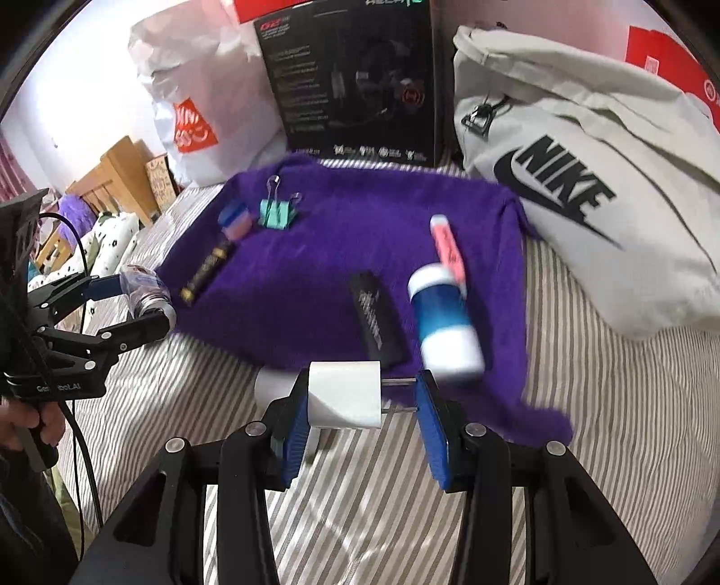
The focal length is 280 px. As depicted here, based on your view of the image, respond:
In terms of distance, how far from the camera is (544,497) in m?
0.05

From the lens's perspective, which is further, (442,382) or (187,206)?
(187,206)

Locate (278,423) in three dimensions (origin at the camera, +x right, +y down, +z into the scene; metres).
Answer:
(-0.027, 0.037, 0.079)

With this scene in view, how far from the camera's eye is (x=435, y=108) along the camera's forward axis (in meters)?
0.24

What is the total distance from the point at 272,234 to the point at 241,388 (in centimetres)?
15.9

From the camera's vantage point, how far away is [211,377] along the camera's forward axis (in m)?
0.20

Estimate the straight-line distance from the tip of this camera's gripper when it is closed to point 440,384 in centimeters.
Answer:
4.5

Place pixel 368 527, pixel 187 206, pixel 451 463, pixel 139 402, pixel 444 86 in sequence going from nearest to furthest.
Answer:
1. pixel 451 463
2. pixel 368 527
3. pixel 139 402
4. pixel 444 86
5. pixel 187 206

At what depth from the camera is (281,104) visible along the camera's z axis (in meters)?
0.28

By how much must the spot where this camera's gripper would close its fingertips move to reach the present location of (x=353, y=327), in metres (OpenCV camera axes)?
(-0.010, -0.021, 0.074)

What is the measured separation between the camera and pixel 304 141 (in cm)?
33.2

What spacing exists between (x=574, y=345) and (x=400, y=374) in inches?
5.66

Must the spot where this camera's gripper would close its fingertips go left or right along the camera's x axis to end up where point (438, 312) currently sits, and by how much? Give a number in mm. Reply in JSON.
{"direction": "right", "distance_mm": 42}

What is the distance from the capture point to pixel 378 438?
16.3 centimetres

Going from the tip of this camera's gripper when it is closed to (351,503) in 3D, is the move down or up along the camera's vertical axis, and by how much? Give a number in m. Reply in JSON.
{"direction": "down", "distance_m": 0.088}

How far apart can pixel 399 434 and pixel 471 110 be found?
312mm

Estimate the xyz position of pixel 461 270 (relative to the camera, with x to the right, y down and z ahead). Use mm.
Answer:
(74, -28, 204)

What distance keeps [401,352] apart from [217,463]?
13.6 cm

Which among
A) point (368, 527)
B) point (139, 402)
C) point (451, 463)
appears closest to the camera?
point (451, 463)

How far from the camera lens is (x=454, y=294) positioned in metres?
0.17

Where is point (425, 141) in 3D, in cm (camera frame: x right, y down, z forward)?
(7.0, -19.4, 28.1)

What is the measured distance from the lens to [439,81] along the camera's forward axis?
21.3cm

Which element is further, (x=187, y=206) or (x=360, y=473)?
(x=187, y=206)

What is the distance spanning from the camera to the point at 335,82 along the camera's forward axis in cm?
24.2

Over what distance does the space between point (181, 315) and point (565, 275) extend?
1.204 ft

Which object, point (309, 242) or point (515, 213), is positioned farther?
point (309, 242)

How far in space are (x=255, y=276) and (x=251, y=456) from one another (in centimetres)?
20.7
